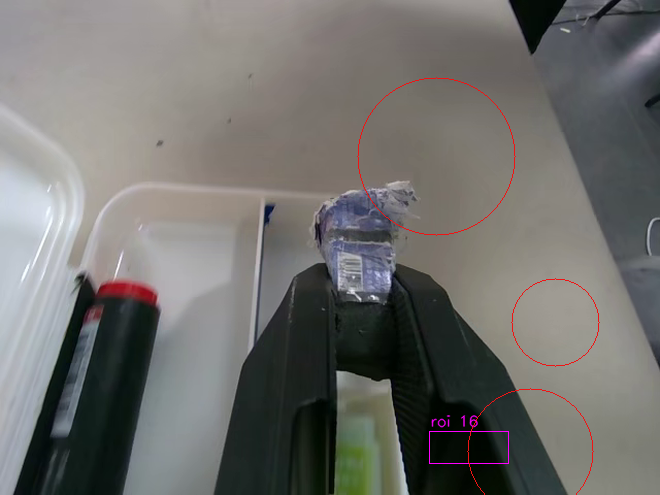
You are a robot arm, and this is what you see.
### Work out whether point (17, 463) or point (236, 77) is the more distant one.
Between point (17, 463) and point (236, 77), the more distant from the lens is point (236, 77).

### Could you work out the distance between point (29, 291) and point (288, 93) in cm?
From point (29, 291) to point (288, 93) it is 12.3 cm.

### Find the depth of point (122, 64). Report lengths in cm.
Point (122, 64) sits 17.8 cm from the camera.

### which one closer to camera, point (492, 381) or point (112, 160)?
Comparing point (492, 381) and point (112, 160), the smaller distance from the camera belongs to point (492, 381).

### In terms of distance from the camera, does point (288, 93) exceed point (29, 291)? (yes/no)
Yes.

